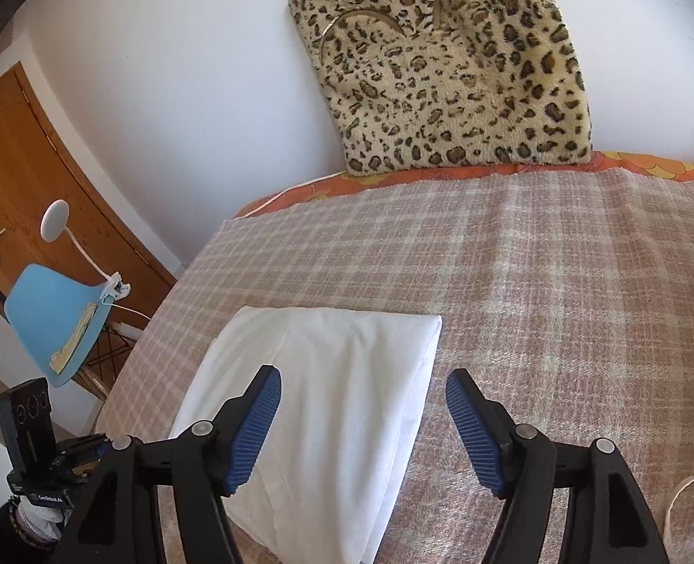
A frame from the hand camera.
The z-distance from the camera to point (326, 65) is 14.2 in.
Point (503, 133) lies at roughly 11.2 in from the camera.
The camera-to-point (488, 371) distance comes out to 6.5 in.
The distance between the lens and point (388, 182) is 15.8 in.
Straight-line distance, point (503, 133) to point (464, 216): 5.1 in.
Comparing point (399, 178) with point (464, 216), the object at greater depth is point (399, 178).
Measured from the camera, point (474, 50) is 9.8 in away.
